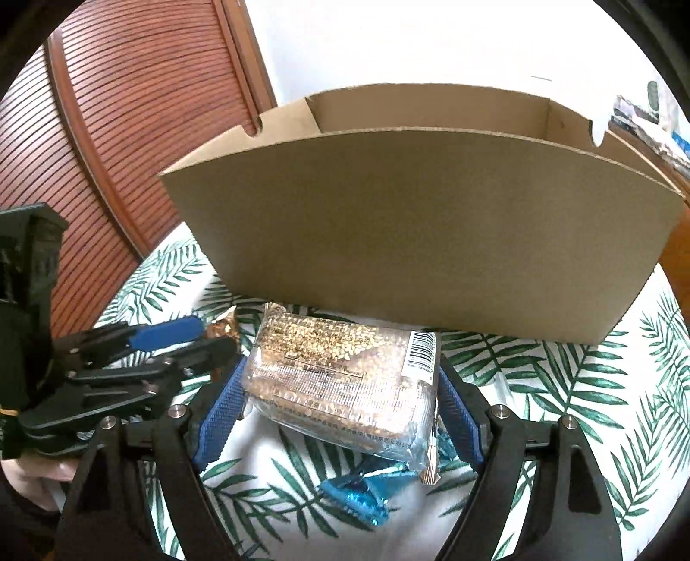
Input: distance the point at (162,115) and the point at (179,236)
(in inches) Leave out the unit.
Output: 23
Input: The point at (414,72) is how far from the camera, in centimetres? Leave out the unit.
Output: 127
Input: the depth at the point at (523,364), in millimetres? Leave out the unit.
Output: 129
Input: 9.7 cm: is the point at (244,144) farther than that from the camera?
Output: Yep
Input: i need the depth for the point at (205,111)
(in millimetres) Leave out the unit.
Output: 703
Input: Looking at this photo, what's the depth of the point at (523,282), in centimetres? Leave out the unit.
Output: 11
